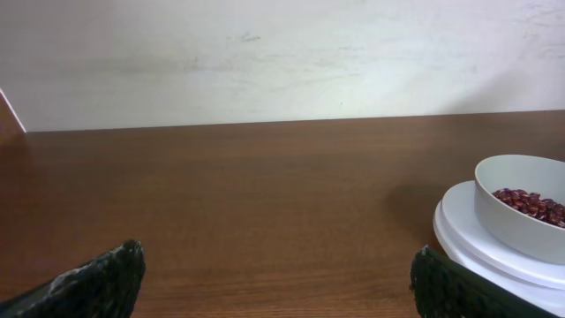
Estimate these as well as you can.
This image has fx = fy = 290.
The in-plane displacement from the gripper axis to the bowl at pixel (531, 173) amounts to 10 inches to the right and 3 inches down.
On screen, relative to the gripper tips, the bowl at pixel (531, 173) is higher.
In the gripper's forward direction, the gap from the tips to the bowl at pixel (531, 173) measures 8 inches.
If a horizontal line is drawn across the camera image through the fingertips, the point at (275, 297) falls below it.
